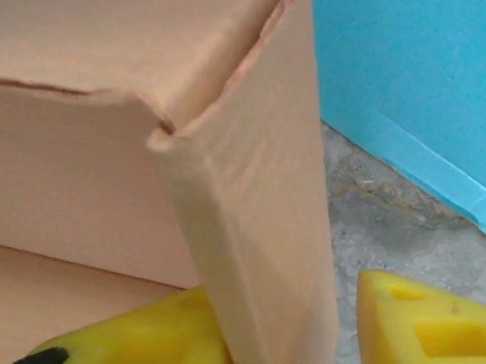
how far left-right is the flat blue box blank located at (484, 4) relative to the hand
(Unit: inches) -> right 4.9 in
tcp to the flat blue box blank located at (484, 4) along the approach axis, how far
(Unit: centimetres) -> 25.2 cm
